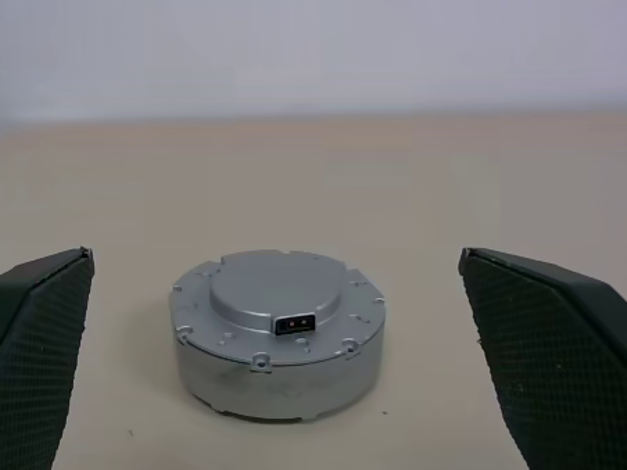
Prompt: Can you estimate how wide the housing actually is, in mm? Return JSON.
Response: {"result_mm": 80}

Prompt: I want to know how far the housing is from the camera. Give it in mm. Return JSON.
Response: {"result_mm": 198}

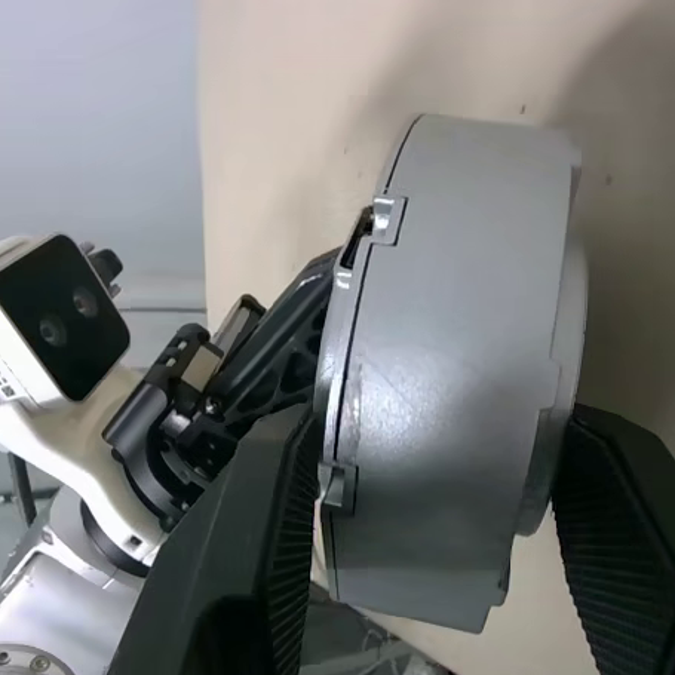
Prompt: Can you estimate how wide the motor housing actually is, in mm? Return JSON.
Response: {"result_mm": 35}

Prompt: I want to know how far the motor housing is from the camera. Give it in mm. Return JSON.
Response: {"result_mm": 78}

